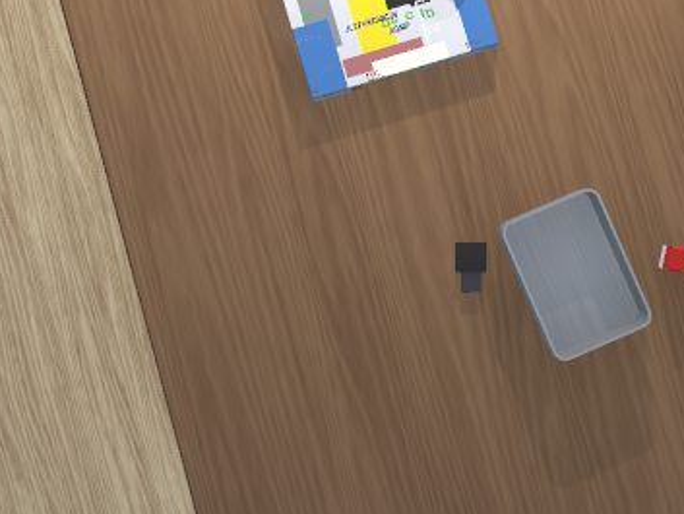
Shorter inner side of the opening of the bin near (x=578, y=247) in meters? 0.06 m.
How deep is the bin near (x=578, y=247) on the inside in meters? 0.03 m.
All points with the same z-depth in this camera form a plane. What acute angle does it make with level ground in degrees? 4 degrees.
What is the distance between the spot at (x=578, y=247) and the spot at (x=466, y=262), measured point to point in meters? 0.07 m.
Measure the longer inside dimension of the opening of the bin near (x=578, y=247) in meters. 0.08 m.
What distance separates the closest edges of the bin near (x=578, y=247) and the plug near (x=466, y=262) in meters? 0.01 m.
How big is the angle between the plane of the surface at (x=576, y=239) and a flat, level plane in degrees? 0 degrees.
